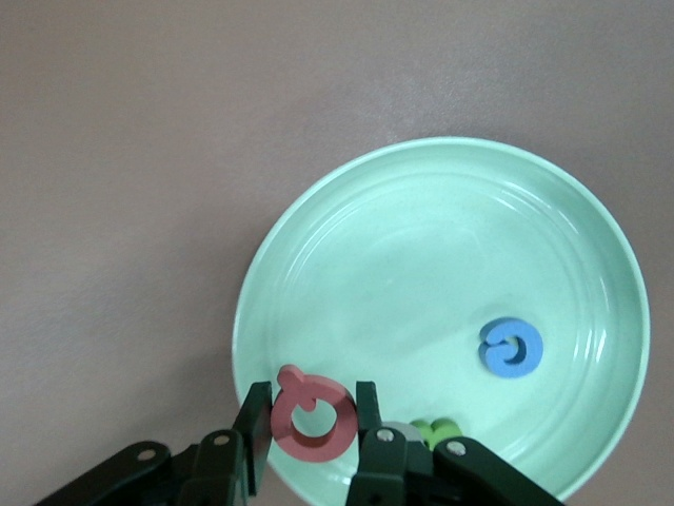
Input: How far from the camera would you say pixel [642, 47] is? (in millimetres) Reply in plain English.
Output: The depth is 203 mm.
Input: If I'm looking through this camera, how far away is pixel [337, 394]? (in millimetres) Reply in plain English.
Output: Roughly 152 mm from the viewpoint.
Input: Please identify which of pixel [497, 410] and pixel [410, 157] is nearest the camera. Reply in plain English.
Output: Pixel [410, 157], by the look of it.
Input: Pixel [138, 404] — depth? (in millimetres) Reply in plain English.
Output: Looks like 218 mm.
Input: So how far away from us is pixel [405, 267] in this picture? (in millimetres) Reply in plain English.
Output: 209 mm.
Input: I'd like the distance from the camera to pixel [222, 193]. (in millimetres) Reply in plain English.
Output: Roughly 206 mm.
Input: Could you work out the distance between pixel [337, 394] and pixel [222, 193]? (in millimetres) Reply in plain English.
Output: Estimated: 115 mm.
